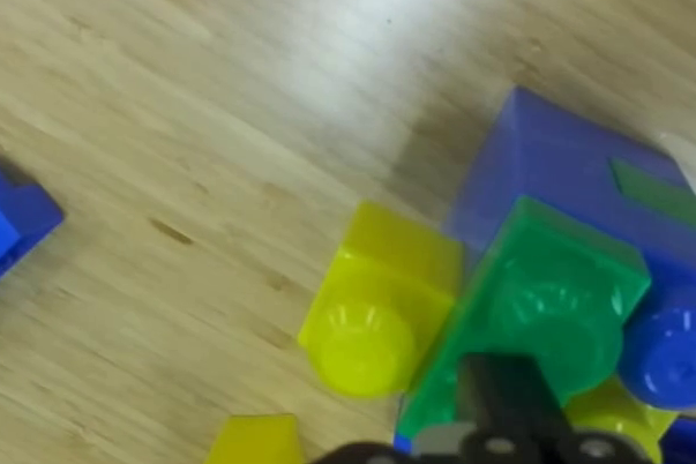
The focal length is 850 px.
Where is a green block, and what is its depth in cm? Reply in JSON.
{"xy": [570, 247], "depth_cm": 16.4}
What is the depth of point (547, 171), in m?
0.21
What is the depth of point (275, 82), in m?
0.30
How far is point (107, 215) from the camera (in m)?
0.34
